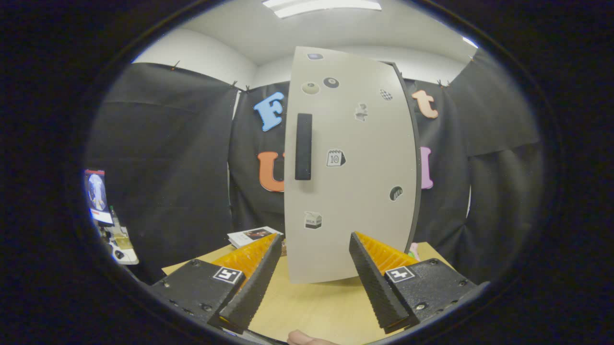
How far into the scene is the surface at 419,110, counting from the camera? Answer: approximately 73.5 centimetres
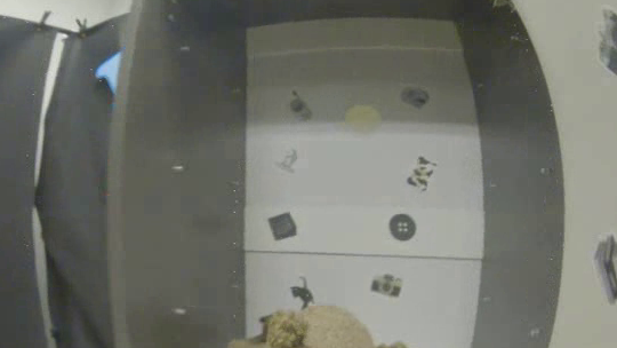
How far into the scene is the dark grey shoe cabinet at 173,226, counting from the camera? Answer: approximately 34.8 centimetres
